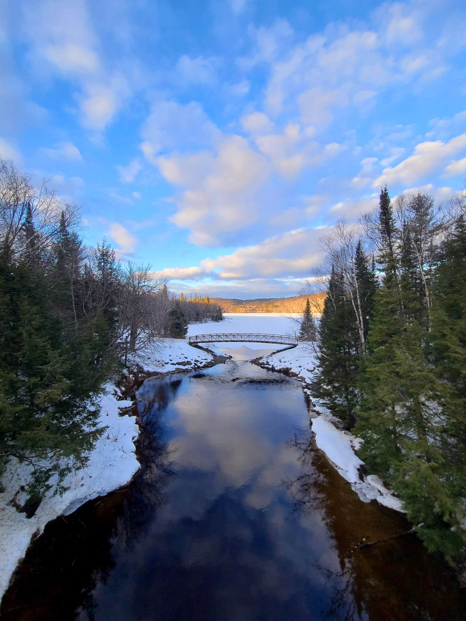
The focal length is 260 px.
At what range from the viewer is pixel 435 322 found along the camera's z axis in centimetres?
782

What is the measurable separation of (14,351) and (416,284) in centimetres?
2690

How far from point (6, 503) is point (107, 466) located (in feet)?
12.2

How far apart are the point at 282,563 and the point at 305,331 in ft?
94.2

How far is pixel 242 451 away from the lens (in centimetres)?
1338

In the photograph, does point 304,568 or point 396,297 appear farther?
point 396,297

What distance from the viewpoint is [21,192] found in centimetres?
1355

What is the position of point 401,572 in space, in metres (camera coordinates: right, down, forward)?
(4.50, 6.99, 6.90)

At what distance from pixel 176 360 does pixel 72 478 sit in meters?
23.8

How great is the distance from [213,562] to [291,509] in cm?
341

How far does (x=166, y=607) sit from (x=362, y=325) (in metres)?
14.4

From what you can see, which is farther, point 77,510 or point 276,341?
point 276,341

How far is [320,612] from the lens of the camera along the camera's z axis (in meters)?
6.18

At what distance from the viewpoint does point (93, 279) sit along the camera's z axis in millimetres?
22141

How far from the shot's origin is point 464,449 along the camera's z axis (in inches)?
265

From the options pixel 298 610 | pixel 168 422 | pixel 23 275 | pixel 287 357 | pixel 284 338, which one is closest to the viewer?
pixel 298 610

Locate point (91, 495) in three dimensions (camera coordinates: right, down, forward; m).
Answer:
(-5.42, 7.09, 9.88)

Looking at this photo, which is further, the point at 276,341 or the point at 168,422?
the point at 276,341

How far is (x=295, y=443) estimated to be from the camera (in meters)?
14.2

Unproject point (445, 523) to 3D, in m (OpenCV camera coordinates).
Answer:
(5.87, 5.89, 7.12)

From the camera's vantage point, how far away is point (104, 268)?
23.2m

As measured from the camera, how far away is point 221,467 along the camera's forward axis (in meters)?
12.1

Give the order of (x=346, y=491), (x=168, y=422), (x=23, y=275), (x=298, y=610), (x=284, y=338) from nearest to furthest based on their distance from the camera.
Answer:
(x=298, y=610), (x=23, y=275), (x=346, y=491), (x=168, y=422), (x=284, y=338)
